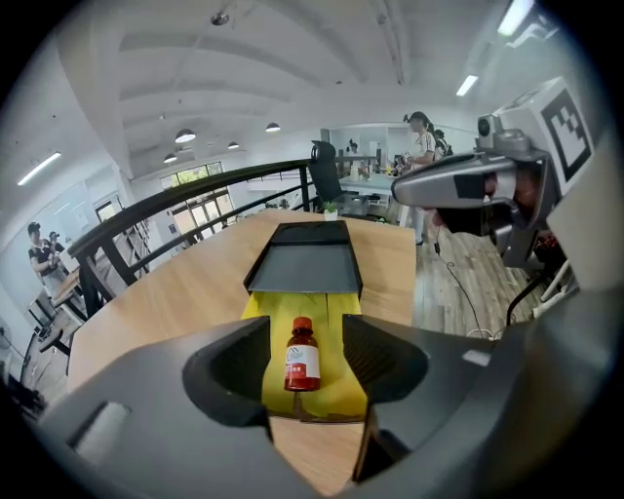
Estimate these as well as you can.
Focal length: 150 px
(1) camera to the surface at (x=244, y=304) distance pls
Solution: Maybe 0.303 meters.
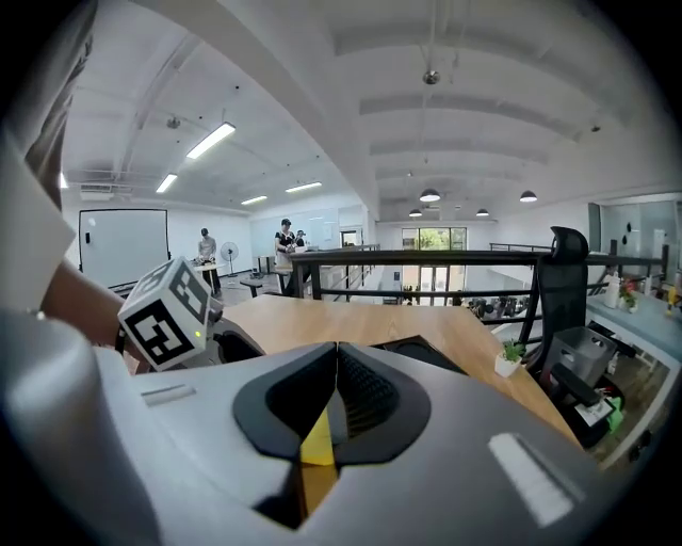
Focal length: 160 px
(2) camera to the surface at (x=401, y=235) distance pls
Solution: Maybe 6.357 meters.
